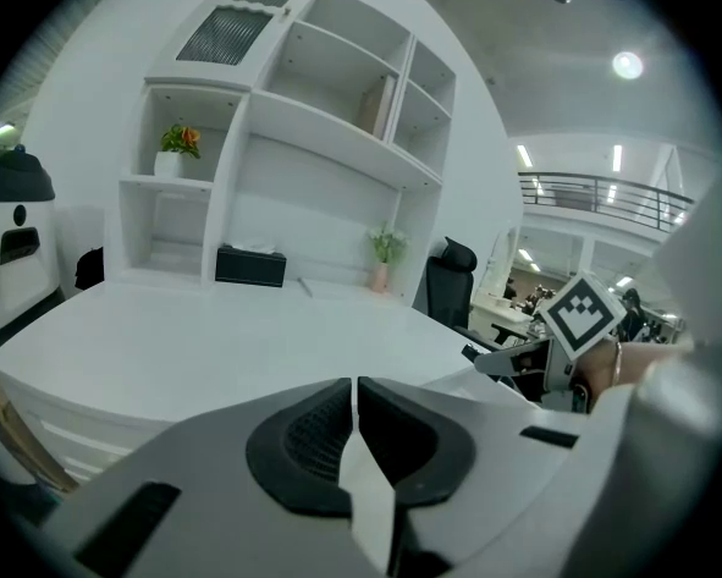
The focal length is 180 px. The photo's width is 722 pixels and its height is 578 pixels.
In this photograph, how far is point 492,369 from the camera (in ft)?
0.658

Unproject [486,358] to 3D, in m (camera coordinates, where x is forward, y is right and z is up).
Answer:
(0.211, 0.169, -0.092)

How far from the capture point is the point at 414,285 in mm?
738

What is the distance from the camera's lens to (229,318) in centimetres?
29.5

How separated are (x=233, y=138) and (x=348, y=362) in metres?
0.556

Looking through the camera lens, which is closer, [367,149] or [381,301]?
[367,149]

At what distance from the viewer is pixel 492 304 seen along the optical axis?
5.171 feet

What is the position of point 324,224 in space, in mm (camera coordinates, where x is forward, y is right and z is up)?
(718, -147, 264)

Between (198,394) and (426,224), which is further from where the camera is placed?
(426,224)

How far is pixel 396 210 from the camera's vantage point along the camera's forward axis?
0.855 m

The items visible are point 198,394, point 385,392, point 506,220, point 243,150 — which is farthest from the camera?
point 506,220

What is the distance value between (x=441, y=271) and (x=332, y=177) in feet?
2.499

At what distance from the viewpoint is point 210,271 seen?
1.310 feet

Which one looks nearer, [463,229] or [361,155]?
[361,155]

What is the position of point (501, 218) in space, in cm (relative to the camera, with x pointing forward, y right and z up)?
(148.3, 135.4, 68.7)

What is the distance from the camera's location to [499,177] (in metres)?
1.291

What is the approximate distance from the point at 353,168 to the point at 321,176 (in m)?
0.142

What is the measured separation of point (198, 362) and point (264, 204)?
23.24 inches

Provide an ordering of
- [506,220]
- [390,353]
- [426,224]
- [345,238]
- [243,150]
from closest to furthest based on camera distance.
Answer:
[390,353] → [243,150] → [426,224] → [345,238] → [506,220]

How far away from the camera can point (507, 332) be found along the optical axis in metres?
0.982

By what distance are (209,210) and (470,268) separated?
1.351 m

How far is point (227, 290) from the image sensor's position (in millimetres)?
421

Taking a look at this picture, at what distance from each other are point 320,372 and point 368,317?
11.07 inches
